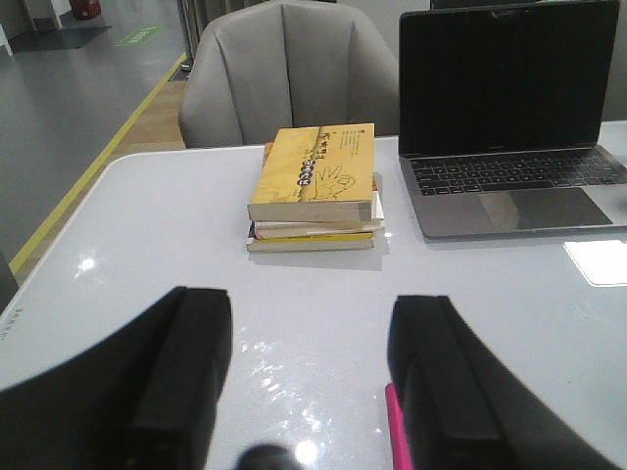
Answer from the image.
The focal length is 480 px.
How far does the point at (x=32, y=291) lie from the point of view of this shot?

Estimated at 55.6 cm.

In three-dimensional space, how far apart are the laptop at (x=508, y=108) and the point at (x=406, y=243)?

The distance is about 29.3 cm.

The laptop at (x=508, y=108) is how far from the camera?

I'd estimate 71.6 cm.

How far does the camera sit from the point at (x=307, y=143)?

Depth: 67.9 cm.

